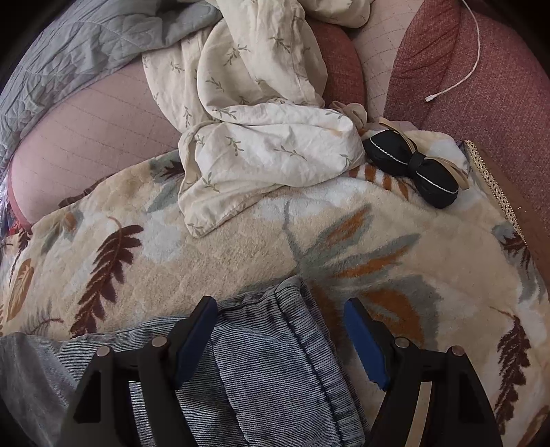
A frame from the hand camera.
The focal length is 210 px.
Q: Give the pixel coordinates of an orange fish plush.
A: I can't tell, because I don't see any orange fish plush.
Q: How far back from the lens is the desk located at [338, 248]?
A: This photo doesn't show any desk.
